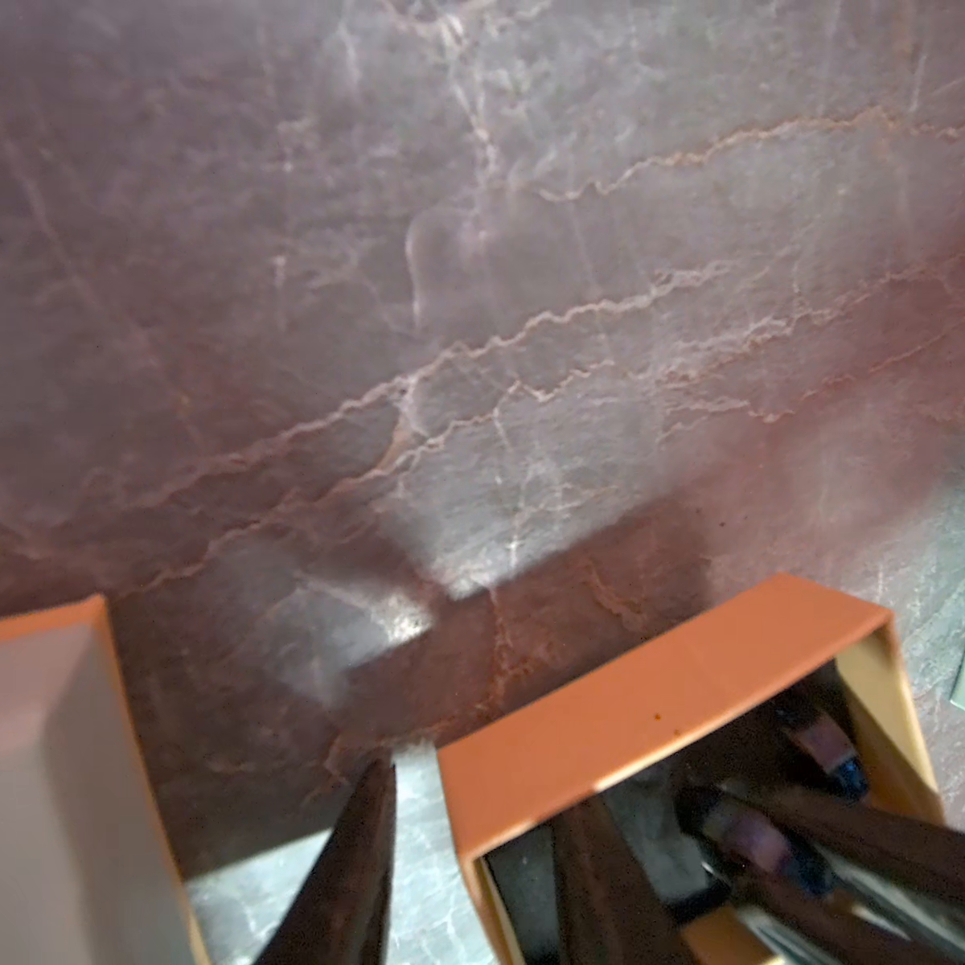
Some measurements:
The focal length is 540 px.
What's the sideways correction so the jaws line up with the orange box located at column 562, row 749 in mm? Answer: right: 14mm
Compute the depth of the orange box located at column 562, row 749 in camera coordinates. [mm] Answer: around 87mm
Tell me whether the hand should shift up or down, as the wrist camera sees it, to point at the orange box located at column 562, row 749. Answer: up
